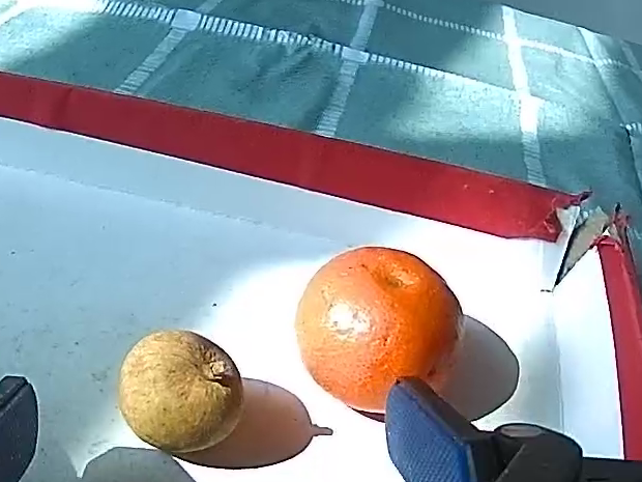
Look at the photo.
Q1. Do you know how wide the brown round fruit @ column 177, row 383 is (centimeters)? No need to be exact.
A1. About 3 cm

